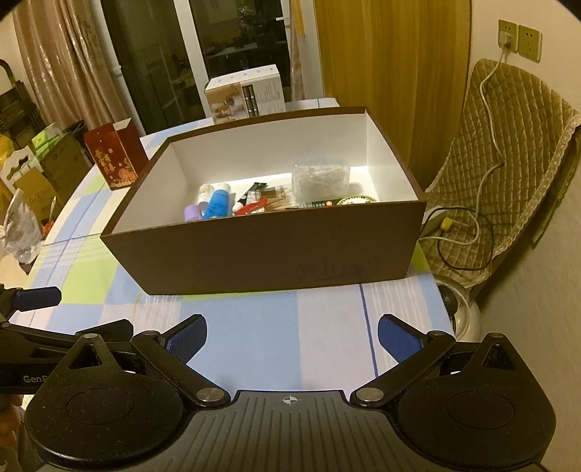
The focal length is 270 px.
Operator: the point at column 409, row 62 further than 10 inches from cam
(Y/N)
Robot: Y.
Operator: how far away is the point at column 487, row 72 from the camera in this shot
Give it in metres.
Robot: I'd estimate 0.471 metres.
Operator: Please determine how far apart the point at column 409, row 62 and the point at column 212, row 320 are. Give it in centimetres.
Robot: 85.1 centimetres or so.
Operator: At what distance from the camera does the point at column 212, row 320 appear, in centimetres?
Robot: That's 30.5 centimetres.
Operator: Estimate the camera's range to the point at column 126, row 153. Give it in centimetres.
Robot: Looks like 48.6 centimetres.
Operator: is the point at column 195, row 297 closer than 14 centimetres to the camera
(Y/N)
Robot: N.
